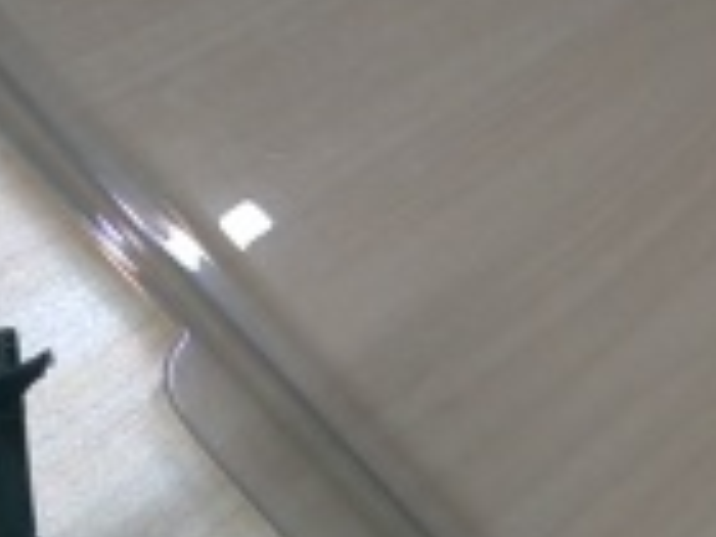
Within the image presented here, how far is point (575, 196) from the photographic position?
0.575ft

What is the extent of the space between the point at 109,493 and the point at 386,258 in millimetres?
52

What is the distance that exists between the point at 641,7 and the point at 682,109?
0.02 m

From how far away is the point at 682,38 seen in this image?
0.20m

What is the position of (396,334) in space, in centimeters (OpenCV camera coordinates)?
(0.5, 0.9, 15.3)

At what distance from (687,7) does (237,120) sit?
93 mm

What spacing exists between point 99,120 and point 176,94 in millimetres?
12

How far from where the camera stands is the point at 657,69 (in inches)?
7.69

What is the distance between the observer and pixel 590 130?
183 millimetres

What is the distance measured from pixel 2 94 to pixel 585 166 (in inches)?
3.53

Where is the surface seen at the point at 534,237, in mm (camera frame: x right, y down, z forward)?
(26, -4, 169)

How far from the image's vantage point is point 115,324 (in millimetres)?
140

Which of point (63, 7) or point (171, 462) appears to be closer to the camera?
point (171, 462)

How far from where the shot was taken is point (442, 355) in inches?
6.05

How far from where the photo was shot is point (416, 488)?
143 millimetres

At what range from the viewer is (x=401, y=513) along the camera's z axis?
140 mm

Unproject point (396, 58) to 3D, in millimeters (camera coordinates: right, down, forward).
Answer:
(6, -33, 177)

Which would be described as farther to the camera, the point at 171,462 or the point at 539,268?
the point at 539,268

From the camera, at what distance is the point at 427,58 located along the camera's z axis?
0.587 ft

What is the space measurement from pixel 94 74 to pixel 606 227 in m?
0.08
